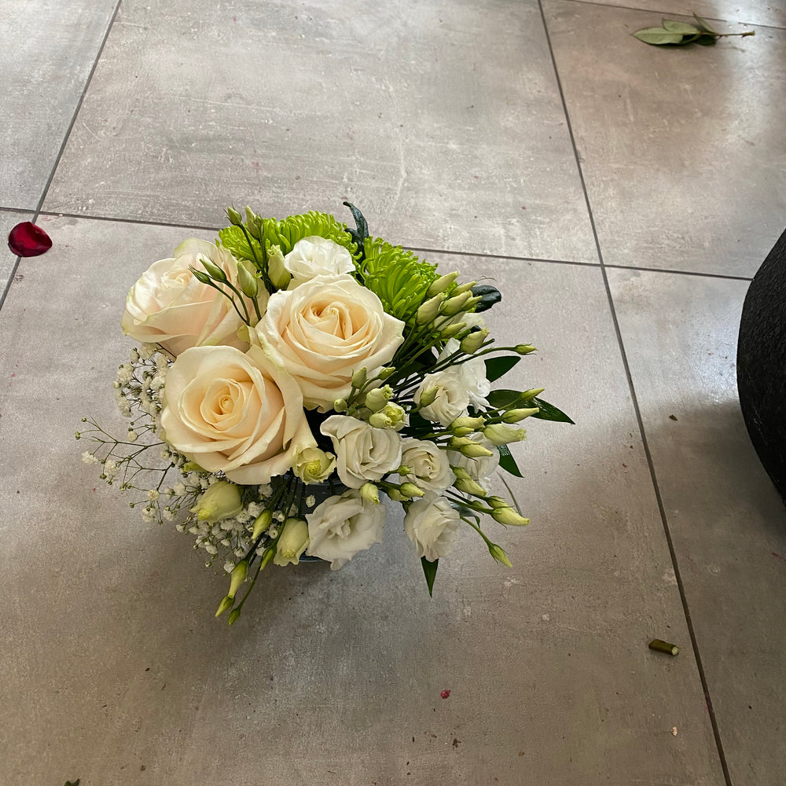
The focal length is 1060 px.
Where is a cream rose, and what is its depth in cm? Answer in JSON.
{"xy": [233, 413], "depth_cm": 62.0}
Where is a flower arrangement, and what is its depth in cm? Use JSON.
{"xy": [312, 398], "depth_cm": 64.5}
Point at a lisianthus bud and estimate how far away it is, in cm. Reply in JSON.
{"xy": [218, 502], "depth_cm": 64.8}
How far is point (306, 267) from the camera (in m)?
0.655
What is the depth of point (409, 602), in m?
0.915
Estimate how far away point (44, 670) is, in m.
0.842
